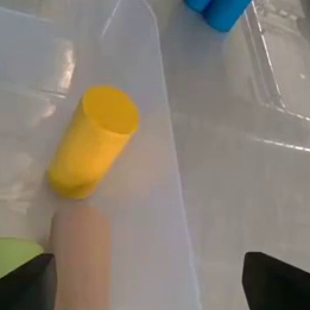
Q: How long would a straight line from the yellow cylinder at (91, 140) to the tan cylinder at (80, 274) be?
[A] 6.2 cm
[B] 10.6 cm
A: [A]
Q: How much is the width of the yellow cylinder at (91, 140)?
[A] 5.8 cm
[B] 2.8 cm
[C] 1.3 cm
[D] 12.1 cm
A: [B]
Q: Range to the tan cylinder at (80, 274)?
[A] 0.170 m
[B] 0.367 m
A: [A]
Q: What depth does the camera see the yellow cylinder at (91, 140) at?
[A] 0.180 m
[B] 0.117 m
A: [A]
